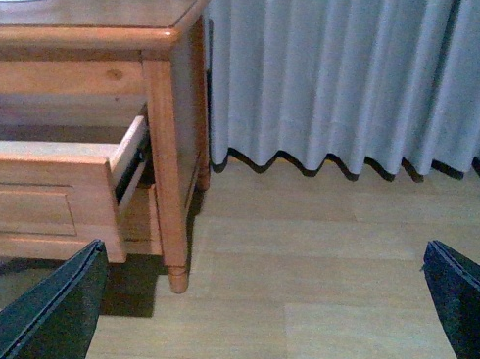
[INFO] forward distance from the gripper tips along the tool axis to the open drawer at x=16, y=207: 269mm
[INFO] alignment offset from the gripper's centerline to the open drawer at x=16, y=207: 245mm left and 181mm down
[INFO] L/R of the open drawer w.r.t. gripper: left
